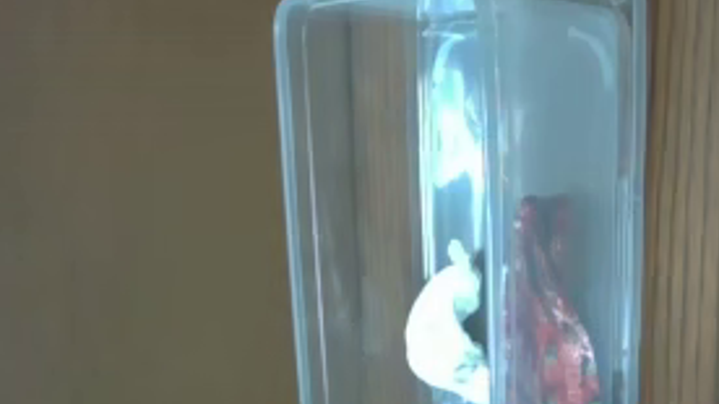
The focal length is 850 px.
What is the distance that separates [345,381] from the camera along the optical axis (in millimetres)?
544

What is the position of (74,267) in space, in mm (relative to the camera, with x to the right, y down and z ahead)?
(-173, 42, 558)

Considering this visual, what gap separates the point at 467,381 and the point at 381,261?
3.86 inches

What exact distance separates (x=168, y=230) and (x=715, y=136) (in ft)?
1.185

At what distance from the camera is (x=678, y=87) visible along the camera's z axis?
0.394 metres

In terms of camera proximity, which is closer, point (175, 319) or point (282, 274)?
point (175, 319)

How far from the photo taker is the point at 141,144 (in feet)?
1.883

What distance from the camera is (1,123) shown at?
1.741ft

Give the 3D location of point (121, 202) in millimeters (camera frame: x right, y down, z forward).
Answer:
(-147, 2, 570)

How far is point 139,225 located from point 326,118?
0.490 feet

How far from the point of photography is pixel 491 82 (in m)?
0.365

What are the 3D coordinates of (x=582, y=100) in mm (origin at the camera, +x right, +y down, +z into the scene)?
(109, -50, 406)

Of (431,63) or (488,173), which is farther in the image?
(431,63)

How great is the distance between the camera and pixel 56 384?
0.560 metres

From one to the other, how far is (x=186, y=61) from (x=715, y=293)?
0.367 meters

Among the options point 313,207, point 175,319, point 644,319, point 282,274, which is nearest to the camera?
point 644,319

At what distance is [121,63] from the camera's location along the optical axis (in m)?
0.562

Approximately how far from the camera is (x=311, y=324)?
0.527 m

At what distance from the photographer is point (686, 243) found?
0.399 m

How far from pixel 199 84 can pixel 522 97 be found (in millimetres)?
273

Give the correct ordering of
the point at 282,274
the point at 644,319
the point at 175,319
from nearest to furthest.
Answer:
the point at 644,319
the point at 175,319
the point at 282,274

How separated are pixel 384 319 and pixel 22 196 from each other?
8.93 inches

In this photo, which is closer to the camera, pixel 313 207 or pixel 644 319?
pixel 644 319
